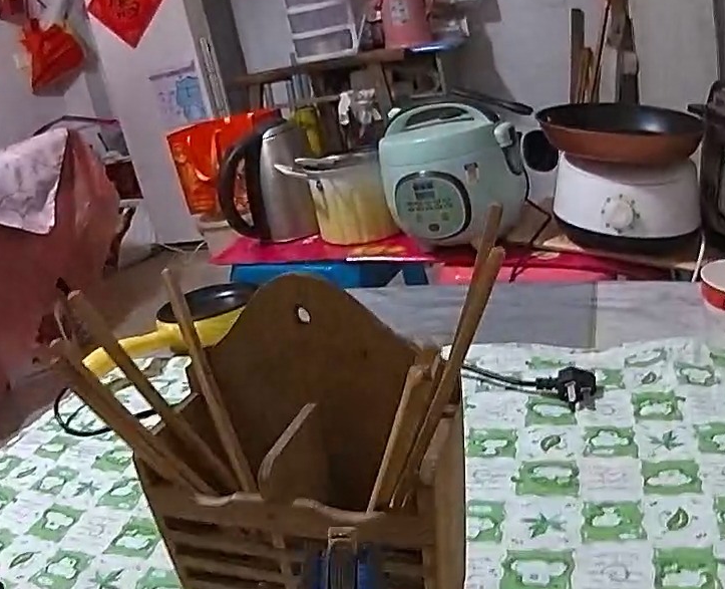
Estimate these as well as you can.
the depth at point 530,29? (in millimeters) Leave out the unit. 2173
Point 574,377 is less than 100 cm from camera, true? Yes
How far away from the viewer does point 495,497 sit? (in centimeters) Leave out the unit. 40.2
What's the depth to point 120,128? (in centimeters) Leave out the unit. 282.5
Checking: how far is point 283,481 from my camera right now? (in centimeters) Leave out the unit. 25.8
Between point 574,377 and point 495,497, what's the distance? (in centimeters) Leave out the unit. 14.9
